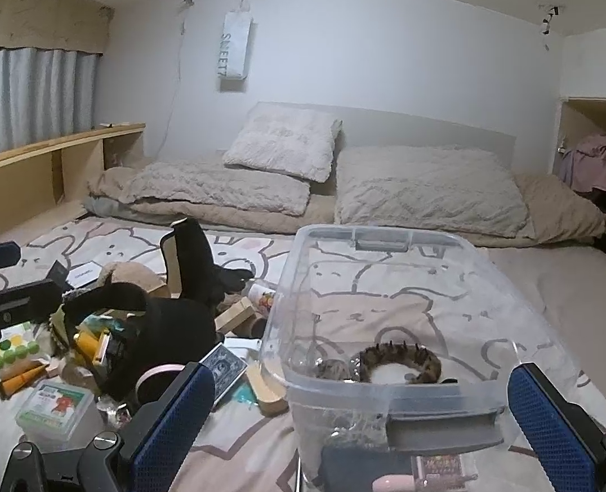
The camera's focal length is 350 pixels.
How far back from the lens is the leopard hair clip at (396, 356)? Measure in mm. 527 mm
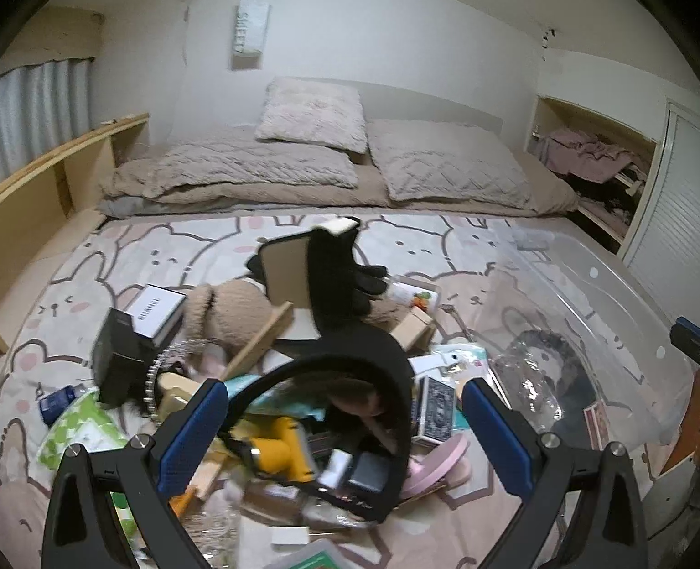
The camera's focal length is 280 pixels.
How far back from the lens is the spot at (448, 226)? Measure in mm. 813 mm
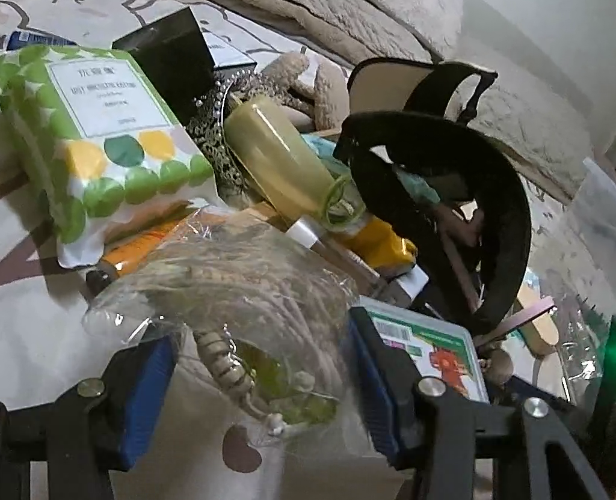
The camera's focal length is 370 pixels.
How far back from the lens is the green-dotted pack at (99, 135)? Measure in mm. 180 mm
